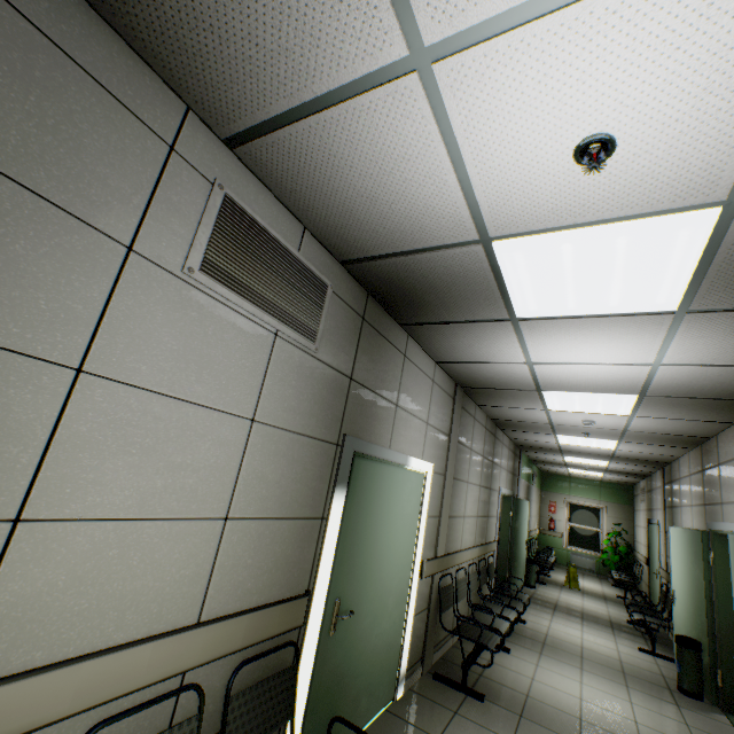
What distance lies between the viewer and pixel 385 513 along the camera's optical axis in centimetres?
320

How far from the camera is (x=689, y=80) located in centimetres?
114

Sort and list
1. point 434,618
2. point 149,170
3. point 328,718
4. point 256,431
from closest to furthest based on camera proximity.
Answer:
point 149,170
point 256,431
point 328,718
point 434,618

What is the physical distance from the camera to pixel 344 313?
2.63m

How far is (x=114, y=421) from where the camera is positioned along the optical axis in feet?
4.45

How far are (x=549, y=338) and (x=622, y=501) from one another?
1370 centimetres

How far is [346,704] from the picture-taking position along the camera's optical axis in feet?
8.92

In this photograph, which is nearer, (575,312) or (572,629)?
(575,312)

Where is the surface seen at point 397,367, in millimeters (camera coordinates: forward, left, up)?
(3377, -280, -5)

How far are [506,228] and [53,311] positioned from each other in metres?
1.96

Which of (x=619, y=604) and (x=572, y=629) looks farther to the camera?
(x=619, y=604)

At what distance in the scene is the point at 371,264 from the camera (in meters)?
2.47

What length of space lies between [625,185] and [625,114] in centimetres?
34

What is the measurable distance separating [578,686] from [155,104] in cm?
665

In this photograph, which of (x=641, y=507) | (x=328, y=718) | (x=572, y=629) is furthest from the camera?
(x=641, y=507)

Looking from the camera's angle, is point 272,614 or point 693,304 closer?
point 272,614

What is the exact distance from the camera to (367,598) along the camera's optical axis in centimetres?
295

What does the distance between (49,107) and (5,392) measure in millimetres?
918

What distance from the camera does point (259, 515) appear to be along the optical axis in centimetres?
198

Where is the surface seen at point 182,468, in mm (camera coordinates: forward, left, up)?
(1593, 799, -441)

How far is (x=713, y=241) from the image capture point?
5.75ft

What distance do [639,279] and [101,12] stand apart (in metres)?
2.71

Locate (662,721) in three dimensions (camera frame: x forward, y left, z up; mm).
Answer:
(3975, -3198, -3844)
